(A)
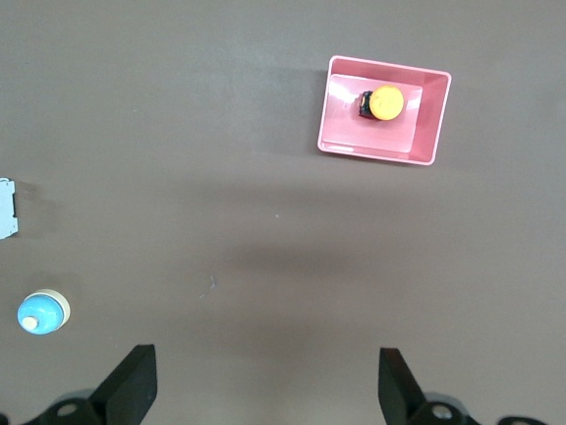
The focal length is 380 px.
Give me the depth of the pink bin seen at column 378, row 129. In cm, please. 52.1 cm
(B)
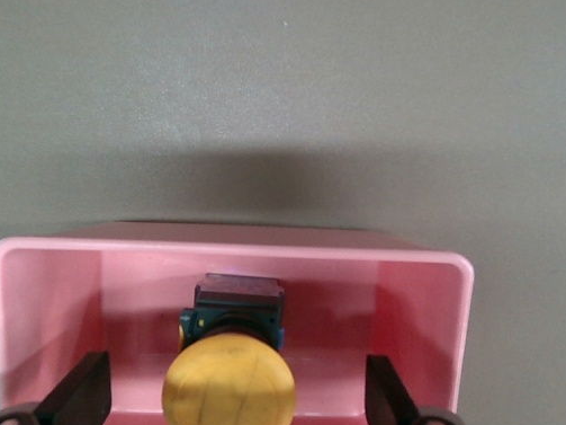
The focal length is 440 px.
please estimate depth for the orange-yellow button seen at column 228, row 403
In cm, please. 12.3 cm
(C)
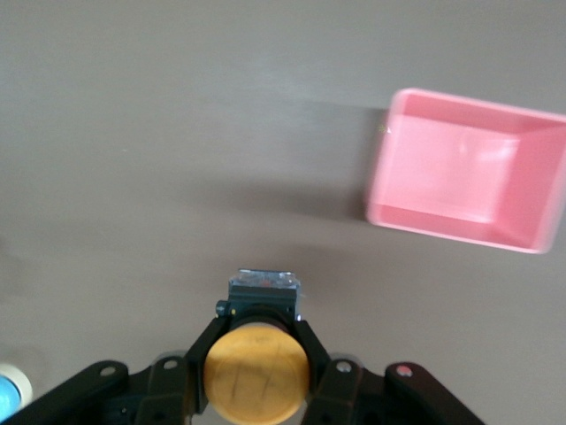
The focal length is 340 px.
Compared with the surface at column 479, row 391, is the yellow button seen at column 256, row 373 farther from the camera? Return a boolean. False
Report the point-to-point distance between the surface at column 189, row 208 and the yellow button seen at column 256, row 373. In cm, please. 25.7 cm
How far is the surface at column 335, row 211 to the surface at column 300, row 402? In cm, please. 24.2 cm
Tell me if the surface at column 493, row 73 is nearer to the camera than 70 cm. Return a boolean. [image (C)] True
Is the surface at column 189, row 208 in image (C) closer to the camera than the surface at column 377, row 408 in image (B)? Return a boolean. False
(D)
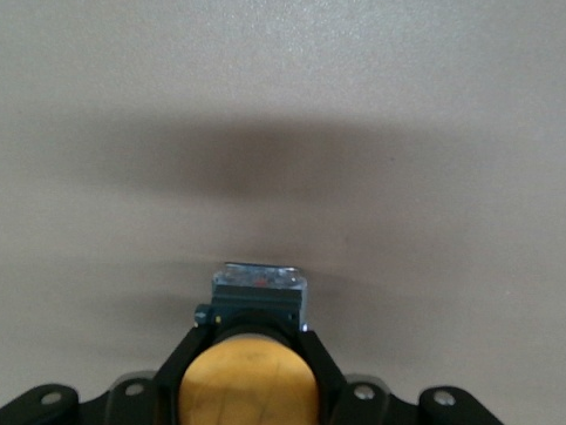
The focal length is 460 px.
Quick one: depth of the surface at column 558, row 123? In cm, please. 17.5 cm
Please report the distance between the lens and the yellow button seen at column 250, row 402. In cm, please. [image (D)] 12.5 cm
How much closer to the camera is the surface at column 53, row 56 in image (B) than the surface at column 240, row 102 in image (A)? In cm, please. 33.0 cm
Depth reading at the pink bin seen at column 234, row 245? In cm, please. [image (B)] 13.5 cm
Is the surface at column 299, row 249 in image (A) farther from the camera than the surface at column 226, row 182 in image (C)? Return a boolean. True
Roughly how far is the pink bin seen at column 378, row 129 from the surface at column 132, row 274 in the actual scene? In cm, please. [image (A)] 41.0 cm
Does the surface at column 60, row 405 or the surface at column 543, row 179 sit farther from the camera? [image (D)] The surface at column 543, row 179
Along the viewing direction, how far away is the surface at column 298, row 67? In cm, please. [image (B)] 19.4 cm
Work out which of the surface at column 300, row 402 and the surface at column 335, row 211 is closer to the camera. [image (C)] The surface at column 300, row 402
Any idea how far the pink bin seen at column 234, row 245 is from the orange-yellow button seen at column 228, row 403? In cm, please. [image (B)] 4.5 cm
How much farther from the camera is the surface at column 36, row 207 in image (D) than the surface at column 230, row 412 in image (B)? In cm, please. 6.6 cm
